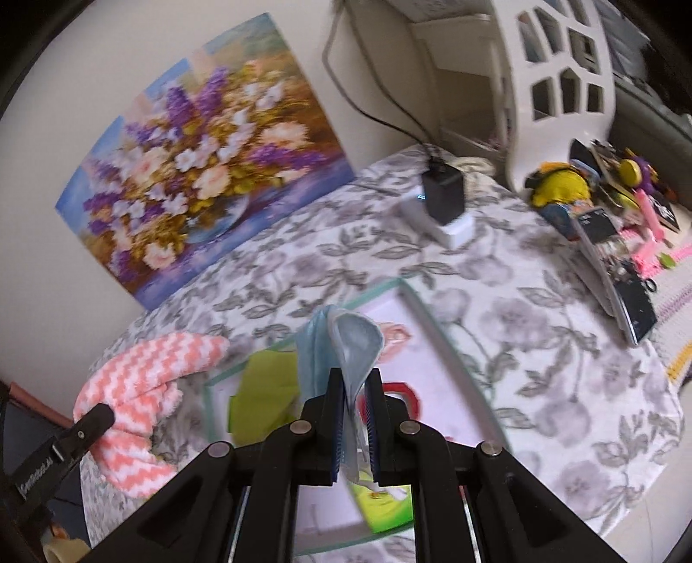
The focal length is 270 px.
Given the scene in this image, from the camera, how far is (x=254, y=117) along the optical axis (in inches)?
13.68

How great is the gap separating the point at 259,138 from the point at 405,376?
1.430 ft

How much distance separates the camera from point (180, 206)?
407mm

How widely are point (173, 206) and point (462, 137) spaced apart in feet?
1.951

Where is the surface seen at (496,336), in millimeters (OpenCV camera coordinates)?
(148, 32, 240)

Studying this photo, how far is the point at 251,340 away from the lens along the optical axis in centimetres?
35.3

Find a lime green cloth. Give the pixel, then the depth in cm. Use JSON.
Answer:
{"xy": [263, 390], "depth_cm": 26.2}

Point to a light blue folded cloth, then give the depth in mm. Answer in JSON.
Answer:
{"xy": [342, 347], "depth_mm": 124}

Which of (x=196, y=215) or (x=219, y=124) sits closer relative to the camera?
(x=219, y=124)

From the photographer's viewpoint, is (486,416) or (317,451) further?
(486,416)

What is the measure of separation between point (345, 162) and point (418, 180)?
0.141 metres

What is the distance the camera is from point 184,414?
1.064 ft

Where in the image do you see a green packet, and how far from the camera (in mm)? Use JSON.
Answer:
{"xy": [383, 501], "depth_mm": 174}

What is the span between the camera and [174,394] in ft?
0.554

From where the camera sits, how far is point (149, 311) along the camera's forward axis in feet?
1.719

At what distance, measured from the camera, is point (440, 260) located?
12.36 inches

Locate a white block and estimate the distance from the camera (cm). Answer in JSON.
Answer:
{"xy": [456, 232], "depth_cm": 29.6}

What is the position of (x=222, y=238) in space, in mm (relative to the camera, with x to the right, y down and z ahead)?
(-257, -134, 478)

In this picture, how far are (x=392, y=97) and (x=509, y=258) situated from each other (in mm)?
415

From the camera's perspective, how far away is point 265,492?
48 millimetres

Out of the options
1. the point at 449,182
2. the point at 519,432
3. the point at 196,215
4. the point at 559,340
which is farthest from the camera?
the point at 196,215
